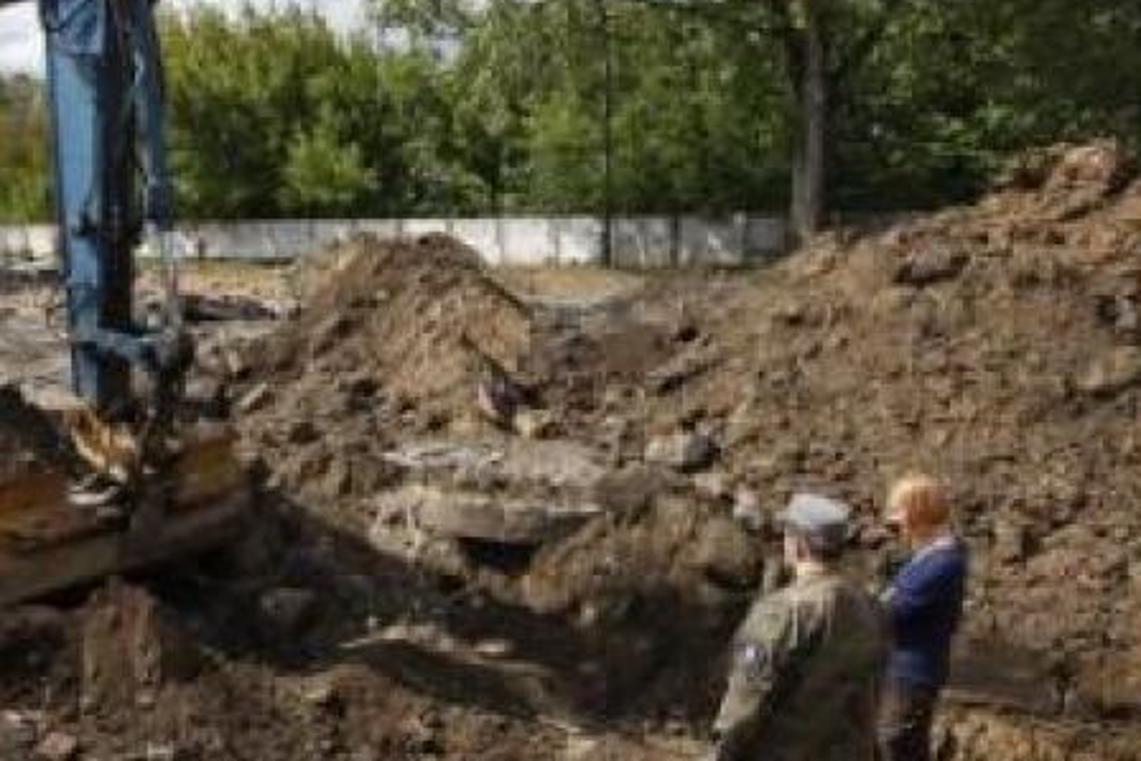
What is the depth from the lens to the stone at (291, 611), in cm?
801.6
